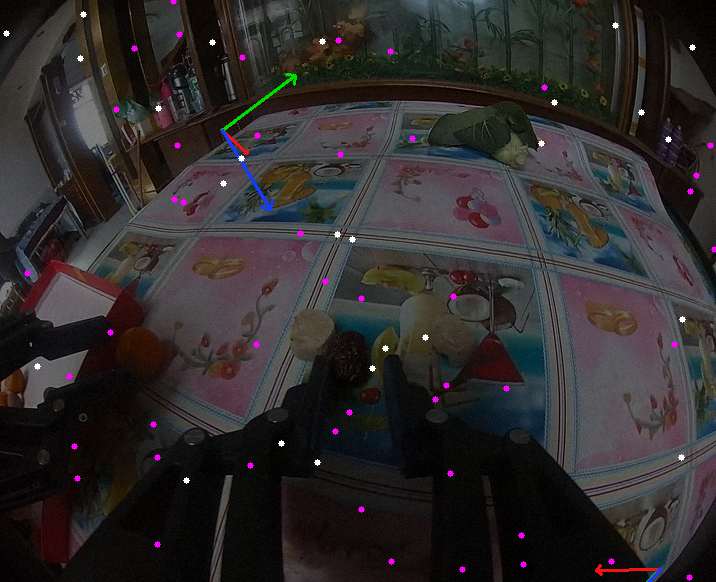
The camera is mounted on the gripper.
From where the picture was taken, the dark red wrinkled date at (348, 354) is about 4.8 in away.
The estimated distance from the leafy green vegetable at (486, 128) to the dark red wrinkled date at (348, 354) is 11.3 in.
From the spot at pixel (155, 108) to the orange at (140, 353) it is 74.5 in.
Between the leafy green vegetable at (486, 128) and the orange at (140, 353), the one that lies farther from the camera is the leafy green vegetable.
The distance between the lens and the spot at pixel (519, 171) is 9.6 in.
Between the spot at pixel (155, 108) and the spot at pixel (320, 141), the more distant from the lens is the spot at pixel (155, 108).
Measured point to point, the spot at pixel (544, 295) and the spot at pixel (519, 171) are 7.3 in apart.
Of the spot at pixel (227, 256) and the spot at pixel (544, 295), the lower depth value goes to the spot at pixel (544, 295).
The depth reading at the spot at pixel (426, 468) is 2.5 in.
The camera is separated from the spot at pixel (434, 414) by 3.0 in.
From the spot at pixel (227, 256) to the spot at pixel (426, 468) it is 7.6 in.
